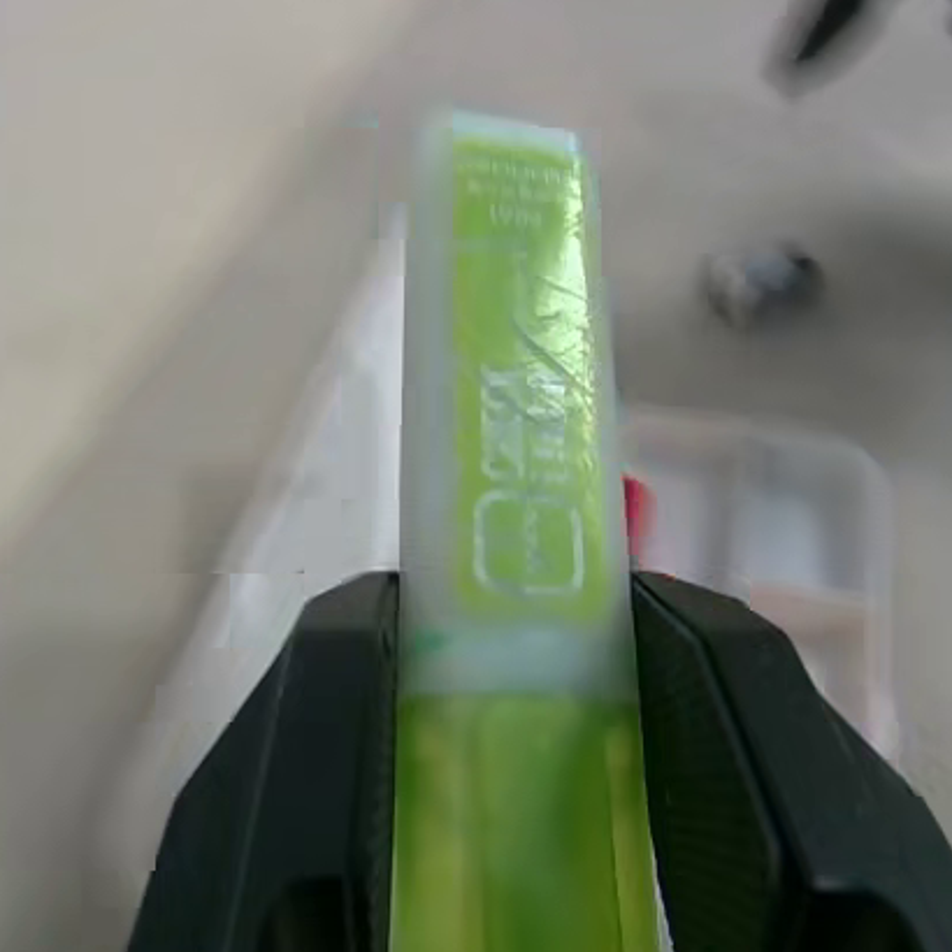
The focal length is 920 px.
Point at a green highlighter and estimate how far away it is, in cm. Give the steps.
Pixel: (511, 586)
Endpoints: (402, 602), (630, 602)
Span in the image = 630 - 402 = 228 px
Actual span ~ 2.3 cm
Depth = focal length * actual span / span in the image = 920 * 2.3 / 228 = 9.3 cm
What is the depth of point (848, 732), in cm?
6.6
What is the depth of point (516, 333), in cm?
10.5
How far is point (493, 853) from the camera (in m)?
0.080
